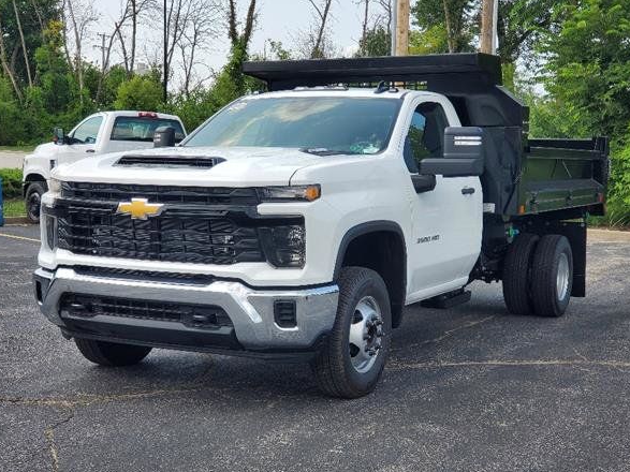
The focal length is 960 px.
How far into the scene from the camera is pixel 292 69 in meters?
8.66

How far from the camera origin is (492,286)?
453 inches

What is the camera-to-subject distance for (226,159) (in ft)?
19.1

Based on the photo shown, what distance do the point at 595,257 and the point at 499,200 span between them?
7.08m

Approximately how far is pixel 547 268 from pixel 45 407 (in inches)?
199

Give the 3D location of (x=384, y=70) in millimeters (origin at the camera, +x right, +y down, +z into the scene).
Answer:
(604, -1435, 8320)

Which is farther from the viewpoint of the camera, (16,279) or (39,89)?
(39,89)

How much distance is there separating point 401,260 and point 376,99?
4.47ft

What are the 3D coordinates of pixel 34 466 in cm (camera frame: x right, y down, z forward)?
(-141, 116, 483)

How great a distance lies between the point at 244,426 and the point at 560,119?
16.5 m

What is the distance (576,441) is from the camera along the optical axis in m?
5.27

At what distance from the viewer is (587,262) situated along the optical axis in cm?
1395

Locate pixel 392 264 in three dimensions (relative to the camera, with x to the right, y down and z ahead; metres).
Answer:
(0.53, 0.19, 6.57)

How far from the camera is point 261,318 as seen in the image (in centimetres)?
545

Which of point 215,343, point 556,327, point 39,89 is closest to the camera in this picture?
point 215,343

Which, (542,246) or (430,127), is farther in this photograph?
(542,246)

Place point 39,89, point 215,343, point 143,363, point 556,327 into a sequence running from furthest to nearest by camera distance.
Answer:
point 39,89 > point 556,327 > point 143,363 > point 215,343

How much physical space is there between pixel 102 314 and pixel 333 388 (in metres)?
1.50

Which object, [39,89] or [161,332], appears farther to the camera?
[39,89]

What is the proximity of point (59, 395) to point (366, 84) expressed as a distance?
3.98m

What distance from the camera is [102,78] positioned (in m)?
58.8

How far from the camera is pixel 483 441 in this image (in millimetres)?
5273

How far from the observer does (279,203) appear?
18.0 feet
